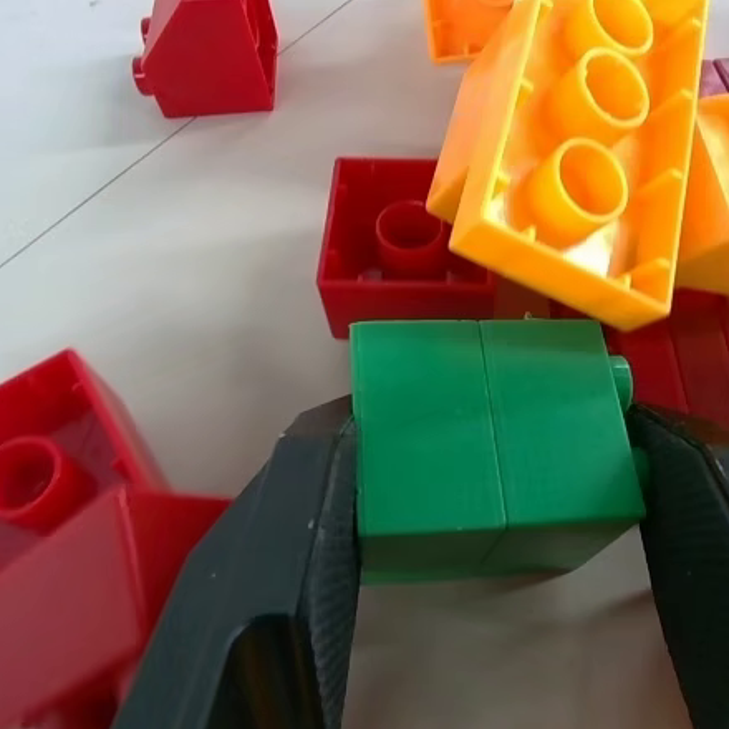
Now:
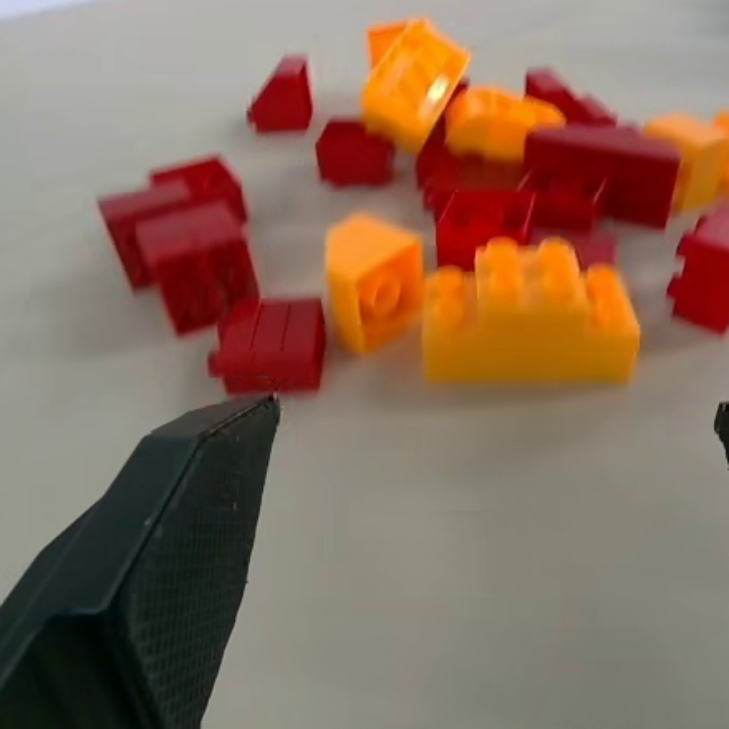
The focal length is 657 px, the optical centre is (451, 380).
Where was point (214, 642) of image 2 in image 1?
on the gripper
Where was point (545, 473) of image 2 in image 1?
out of view
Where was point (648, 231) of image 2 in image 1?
out of view
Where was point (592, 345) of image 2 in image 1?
out of view
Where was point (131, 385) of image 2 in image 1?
out of view
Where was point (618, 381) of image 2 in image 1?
out of view
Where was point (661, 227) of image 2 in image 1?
out of view
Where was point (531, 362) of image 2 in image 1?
out of view
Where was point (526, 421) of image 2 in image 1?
out of view
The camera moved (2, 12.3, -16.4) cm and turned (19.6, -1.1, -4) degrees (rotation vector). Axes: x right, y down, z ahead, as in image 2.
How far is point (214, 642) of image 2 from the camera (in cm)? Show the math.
Match in image 1: it moves with the camera, so can't triangulate
Depth by eye ≈ 7.4 cm
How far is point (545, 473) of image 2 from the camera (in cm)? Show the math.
Match in image 1: out of view, so can't triangulate
Depth by eye ≈ 16.6 cm
